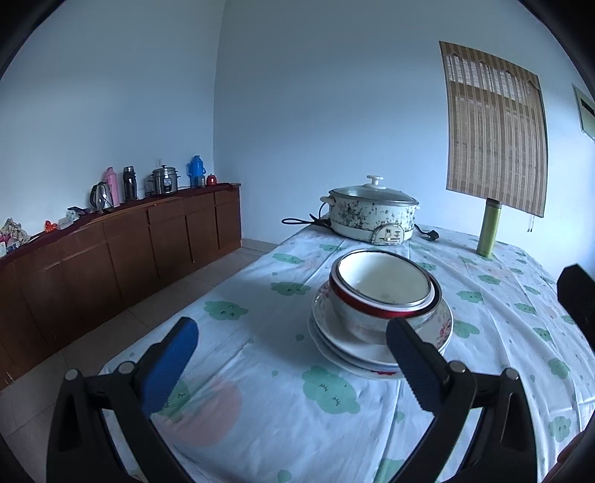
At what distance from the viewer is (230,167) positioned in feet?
8.212

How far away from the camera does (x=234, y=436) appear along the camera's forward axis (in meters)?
0.144

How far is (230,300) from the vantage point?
341 mm

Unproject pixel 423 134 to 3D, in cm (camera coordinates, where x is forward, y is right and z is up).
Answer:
(151.0, 113.6, 102.5)

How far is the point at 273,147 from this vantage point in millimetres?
2181

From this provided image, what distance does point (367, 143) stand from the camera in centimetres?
176.3

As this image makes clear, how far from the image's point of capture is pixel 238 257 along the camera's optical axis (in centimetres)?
250.0

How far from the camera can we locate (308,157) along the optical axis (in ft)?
6.769

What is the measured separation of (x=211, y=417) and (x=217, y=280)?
195.5 cm

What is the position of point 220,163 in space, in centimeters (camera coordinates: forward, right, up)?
(255.1, -86.3, 111.4)

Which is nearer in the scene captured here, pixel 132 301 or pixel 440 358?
pixel 440 358

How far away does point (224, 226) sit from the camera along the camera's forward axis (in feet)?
7.948

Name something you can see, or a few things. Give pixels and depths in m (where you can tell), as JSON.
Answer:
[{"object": "worktop", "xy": [260, 409], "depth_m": 0.175}, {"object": "glass lid", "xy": [372, 194]}]

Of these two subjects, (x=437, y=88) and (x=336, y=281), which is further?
(x=437, y=88)

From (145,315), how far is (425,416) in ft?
6.030

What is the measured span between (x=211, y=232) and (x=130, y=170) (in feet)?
3.498

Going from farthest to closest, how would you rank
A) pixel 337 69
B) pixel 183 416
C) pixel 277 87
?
pixel 277 87 → pixel 337 69 → pixel 183 416

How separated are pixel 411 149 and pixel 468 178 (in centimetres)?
59.7
